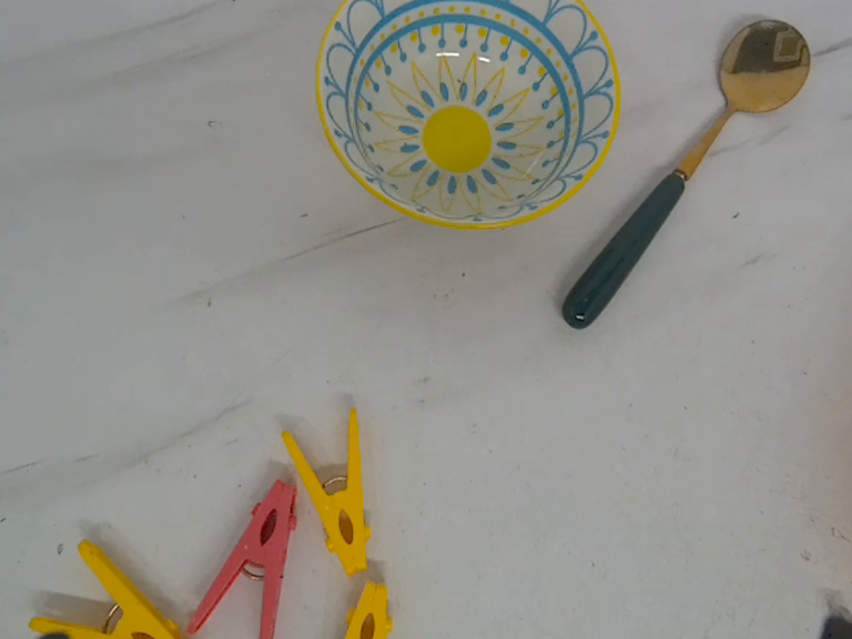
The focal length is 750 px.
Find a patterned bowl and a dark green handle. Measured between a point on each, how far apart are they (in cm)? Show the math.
Patterned bowl: at (469, 85), depth ≈ 34.2 cm
Dark green handle: at (617, 256), depth ≈ 32.1 cm
Gap in the image plane ≈ 9.5 cm
Depth gap = 34.2 - 32.1 = 2.1 cm
Straight-line distance = sqrt(gap in the image plane^2 + depth gap^2) = sqrt(9.5^2 + 2.1^2) = 9.7 cm
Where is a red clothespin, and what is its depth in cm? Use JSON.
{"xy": [262, 548], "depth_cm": 26.9}
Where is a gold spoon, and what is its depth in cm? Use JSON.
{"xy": [766, 62], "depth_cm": 35.7}
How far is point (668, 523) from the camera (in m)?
0.30
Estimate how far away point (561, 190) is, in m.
0.28
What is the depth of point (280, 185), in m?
0.33
